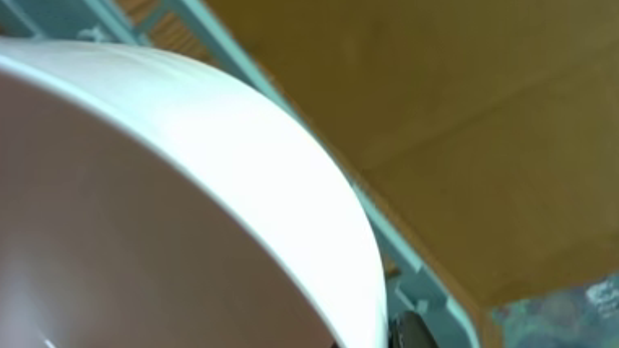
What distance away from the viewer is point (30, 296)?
12.0cm

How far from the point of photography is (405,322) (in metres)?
0.09

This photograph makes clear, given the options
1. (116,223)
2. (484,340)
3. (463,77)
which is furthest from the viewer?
(484,340)

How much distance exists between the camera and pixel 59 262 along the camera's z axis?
0.396 ft

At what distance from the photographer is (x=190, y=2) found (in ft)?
0.87

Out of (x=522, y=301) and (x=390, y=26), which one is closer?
(x=390, y=26)

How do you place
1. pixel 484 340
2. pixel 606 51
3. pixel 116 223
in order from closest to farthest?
pixel 116 223 → pixel 606 51 → pixel 484 340

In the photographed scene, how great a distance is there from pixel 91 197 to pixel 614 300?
54.2 centimetres

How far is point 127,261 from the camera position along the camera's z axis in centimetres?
12.3

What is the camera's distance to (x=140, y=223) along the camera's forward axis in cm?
12.0

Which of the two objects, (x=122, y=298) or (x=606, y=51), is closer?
(x=122, y=298)

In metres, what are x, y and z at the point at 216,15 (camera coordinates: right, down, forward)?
(-0.075, -0.132, 0.447)

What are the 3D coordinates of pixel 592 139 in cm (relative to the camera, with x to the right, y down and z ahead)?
(23.2, -2.8, 40.5)

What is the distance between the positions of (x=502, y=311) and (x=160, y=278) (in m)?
0.51

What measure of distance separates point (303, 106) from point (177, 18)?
210 mm

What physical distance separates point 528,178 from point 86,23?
0.36 meters

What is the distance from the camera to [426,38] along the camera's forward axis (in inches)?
15.80

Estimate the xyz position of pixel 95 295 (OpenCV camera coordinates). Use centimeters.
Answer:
(-4.6, 2.6, 12.4)

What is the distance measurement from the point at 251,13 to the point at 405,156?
18.1 centimetres

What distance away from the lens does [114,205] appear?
0.386ft

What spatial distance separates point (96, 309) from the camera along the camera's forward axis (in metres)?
0.12

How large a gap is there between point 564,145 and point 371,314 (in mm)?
397

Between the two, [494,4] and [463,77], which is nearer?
[494,4]
